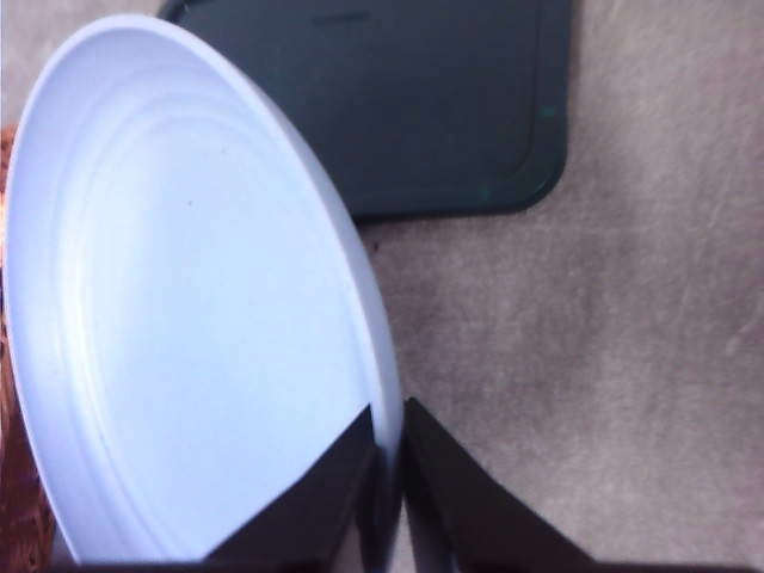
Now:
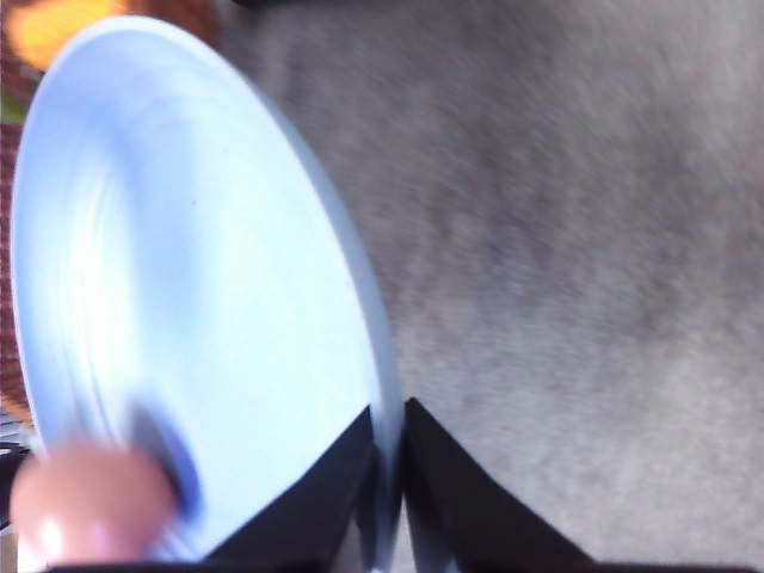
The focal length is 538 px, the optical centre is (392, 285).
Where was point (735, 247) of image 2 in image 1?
[523, 464]
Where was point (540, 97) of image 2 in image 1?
hidden
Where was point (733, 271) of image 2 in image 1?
[523, 483]
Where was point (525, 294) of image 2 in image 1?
hidden
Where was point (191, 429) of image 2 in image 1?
out of view
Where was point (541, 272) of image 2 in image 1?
hidden
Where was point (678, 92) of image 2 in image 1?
[477, 344]
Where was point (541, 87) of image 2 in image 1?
hidden
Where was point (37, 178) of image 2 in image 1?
out of view
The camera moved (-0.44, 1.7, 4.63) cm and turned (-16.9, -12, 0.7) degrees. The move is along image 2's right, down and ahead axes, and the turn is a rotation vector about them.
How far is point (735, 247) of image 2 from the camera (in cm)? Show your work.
In image 1: (523, 464)
Lens distortion: small
Corrected for the turn = (523, 464) rotated by (16.9, 12, -0.7) degrees = (642, 303)
Parallax in x = 642 - 735 = -93 px
Pixels from centre = 642 - 392 = 250 px
Depth = (focal length · move right - pixels from centre · move ahead) / parallax = (538 · (-0.44) - 250 · 4.63) / (-93) = (-236.72 - 1157.5) / (-93) = -1394.22 / (-93) = 15.0 cm
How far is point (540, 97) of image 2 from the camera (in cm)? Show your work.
In image 1: hidden, so can't triangulate
Depth ≈ 18.8 cm
